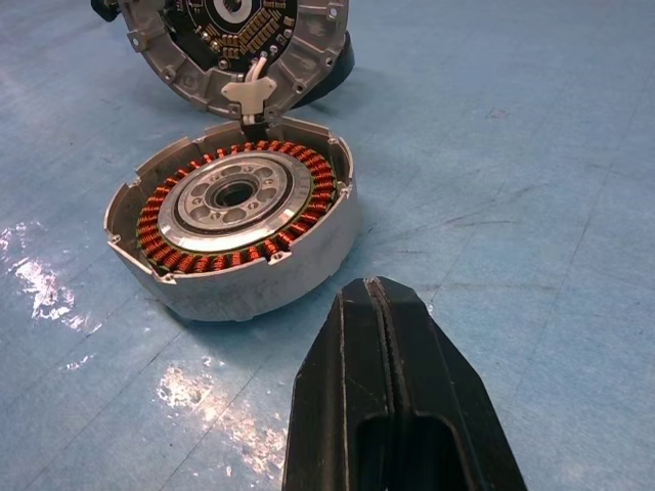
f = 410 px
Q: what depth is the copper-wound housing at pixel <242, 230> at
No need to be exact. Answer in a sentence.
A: The copper-wound housing at pixel <242, 230> is at a depth of 6 in.
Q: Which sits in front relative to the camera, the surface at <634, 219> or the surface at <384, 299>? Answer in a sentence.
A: Comparing the surface at <634, 219> with the surface at <384, 299>, the nearer to the camera is the surface at <384, 299>.
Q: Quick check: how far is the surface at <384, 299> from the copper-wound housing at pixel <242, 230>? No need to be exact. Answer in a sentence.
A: Measured point to point, the surface at <384, 299> and the copper-wound housing at pixel <242, 230> are 3 in apart.
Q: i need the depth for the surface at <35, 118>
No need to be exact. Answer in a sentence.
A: From where the picture was taken, the surface at <35, 118> is about 13 in away.
